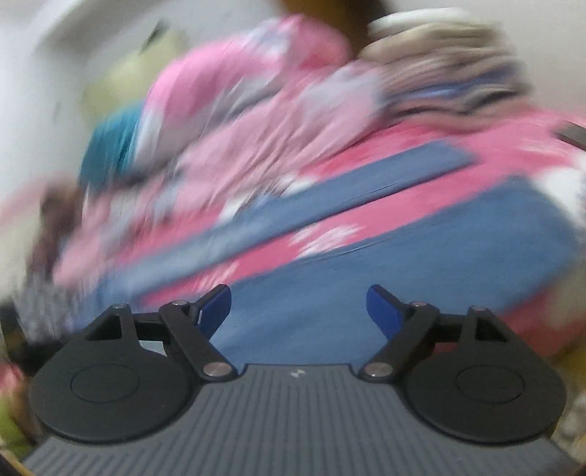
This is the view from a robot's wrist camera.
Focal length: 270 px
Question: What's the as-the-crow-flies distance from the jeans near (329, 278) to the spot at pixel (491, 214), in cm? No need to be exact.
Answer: 17

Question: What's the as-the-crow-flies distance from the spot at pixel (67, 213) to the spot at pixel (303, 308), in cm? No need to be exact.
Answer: 134

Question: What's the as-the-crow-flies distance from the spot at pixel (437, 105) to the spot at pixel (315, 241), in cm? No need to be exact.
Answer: 37

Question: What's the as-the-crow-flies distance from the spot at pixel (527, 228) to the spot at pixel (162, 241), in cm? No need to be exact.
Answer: 74

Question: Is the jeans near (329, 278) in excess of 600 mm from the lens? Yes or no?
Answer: No

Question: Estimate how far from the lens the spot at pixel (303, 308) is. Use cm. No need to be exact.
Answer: 23

